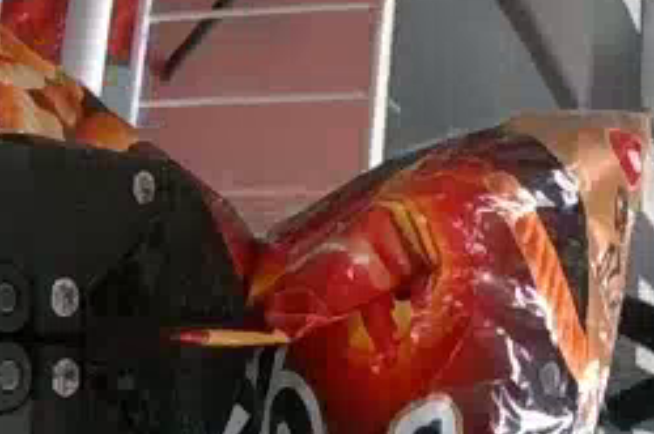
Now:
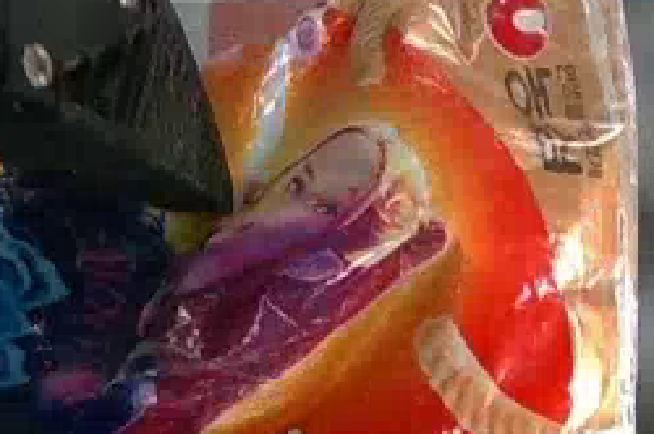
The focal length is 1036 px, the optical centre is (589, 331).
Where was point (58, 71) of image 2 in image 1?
moved
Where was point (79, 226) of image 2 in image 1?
out of view
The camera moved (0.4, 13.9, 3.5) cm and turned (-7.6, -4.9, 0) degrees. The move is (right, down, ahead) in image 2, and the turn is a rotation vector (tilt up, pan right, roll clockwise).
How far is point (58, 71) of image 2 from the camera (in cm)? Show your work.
Match in image 1: it moved, so can't triangulate
Estimated depth ≈ 13.3 cm
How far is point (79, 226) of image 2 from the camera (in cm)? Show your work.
Match in image 1: out of view, so can't triangulate
Estimated depth ≈ 16.4 cm
